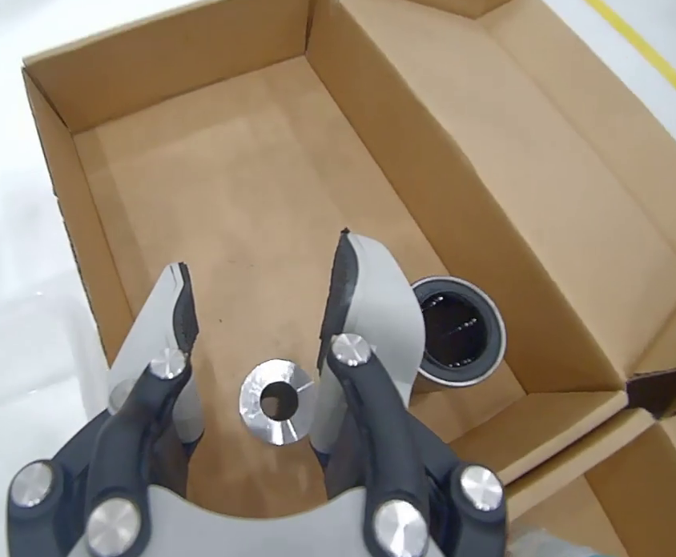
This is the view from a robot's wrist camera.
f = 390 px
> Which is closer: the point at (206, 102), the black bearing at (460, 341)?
the black bearing at (460, 341)
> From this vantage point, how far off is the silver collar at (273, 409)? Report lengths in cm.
roughly 22.1 centimetres
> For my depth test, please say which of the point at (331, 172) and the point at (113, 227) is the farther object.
the point at (331, 172)
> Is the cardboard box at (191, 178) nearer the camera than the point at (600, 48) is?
yes
